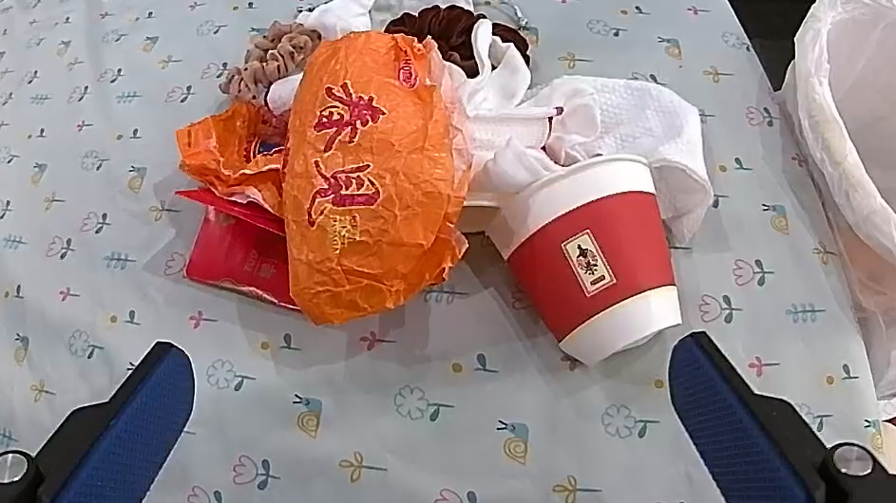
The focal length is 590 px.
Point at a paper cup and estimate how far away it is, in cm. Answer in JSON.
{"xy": [580, 240], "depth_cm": 25.3}
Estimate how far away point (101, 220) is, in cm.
33.0
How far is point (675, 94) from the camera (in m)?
0.323
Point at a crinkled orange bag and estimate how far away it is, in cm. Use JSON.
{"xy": [379, 158], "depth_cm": 24.9}
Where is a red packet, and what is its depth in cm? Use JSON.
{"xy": [242, 244], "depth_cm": 30.2}
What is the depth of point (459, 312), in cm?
27.9
